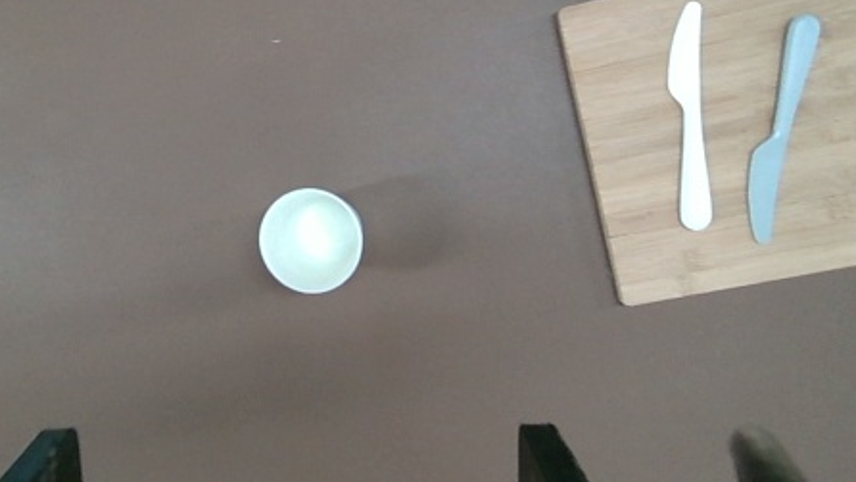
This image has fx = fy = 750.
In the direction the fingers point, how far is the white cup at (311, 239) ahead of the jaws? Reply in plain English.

The axial distance from the jaws to the white cup at (311, 239) is 397mm.

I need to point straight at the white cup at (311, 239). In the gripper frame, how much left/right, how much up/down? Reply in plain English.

In the end effector's frame, pointing the fingers straight at the white cup at (311, 239) calls for a shift of 13mm to the left and 41mm down.

